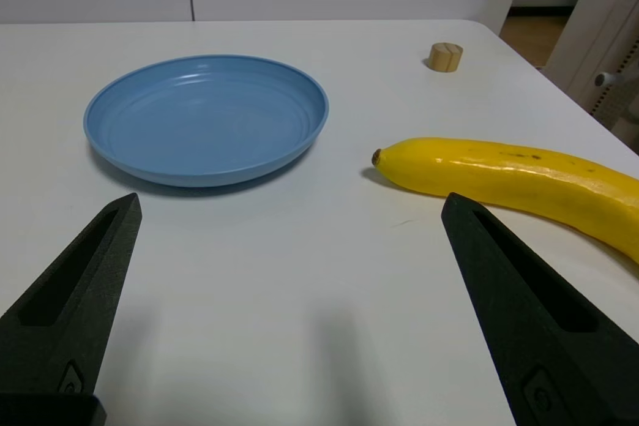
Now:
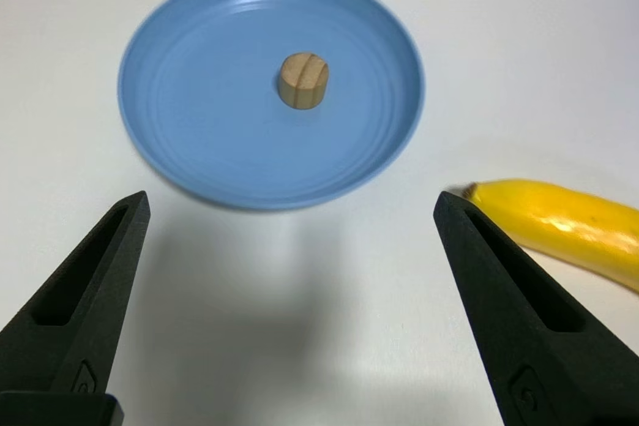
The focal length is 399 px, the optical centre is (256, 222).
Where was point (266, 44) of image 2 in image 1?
[206, 98]
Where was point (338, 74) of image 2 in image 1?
[265, 109]
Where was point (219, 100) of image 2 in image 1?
[170, 132]
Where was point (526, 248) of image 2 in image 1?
[436, 195]
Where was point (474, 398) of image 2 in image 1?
[420, 304]
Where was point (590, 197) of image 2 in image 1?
[466, 139]
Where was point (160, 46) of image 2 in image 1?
[120, 103]
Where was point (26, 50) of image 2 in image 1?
[5, 121]
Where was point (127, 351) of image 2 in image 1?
hidden
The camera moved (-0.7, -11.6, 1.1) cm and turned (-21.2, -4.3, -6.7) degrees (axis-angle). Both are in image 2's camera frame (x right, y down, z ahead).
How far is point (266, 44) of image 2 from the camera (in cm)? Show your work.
In image 1: (206, 98)
Lens distortion: small
Without the rotation = (206, 98) rotated by (21.2, 4.3, 6.7) degrees = (257, -98)
Shift in y = -98 − 44 = -142 px
Pixels from centre = -98 − 222 = -320 px
Depth = (focal length × move down − pixels from centre × move ahead) / shift = (399 × (-11.6) − (-320) × 1.1) / (-142) = (-4628.4 − (-352)) / (-142) = -4276.4 / (-142) = 30.1 cm
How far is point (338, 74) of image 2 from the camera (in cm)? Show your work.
In image 1: (265, 109)
Lens distortion: small
Without the rotation = (265, 109) rotated by (21.2, 4.3, 6.7) degrees = (326, -76)
Shift in y = -76 − 74 = -150 px
Pixels from centre = -76 − 222 = -298 px
Depth = (focal length × move down − pixels from centre × move ahead) / shift = (399 × (-11.6) − (-298) × 1.1) / (-150) = (-4628.4 − (-327.8)) / (-150) = -4300.6 / (-150) = 28.7 cm
